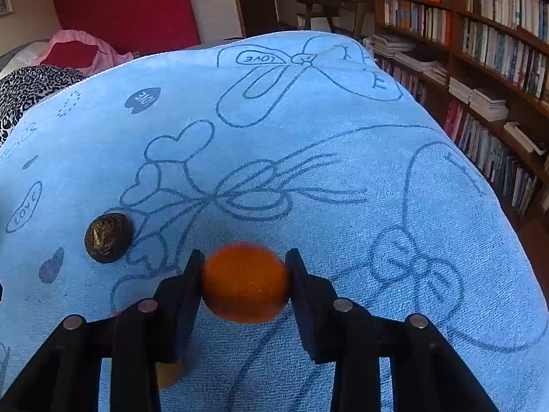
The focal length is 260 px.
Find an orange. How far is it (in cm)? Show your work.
Location: (243, 279)
Edges: (201, 283), (289, 283)
Size in pixels = 289 − 201 = 88 px
Real size ≈ 3.5 cm
Depth = focal length × real size ÷ size in pixels = 260 × 3.5 ÷ 88 = 10.3 cm
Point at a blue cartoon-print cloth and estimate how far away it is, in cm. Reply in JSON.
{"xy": [279, 140], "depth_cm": 23.3}
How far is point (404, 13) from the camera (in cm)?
121.3
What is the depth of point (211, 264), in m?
0.102
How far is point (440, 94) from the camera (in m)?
1.175
